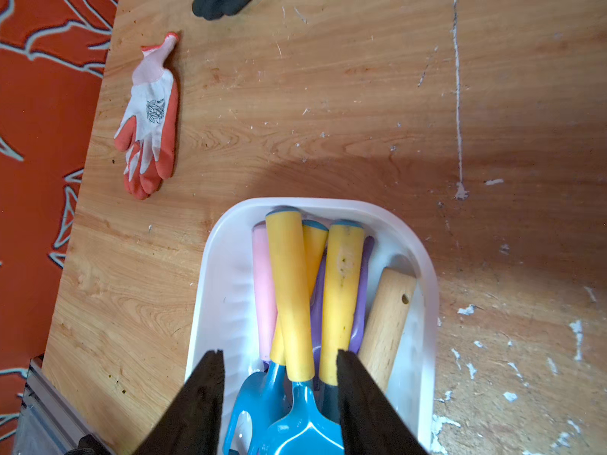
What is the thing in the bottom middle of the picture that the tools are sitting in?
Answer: It is a white plastic bin with rounded corners.
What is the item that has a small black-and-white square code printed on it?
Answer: A work glove
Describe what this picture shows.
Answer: A white plastic bin of tools with colourful handles sits on a worn wooden surface, with a glove lying nearby and dark gripper fingers at the bottom edge.
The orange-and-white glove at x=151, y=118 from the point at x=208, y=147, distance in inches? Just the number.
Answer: 4.3
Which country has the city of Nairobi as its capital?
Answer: Nairobi is the capital of Kenya.
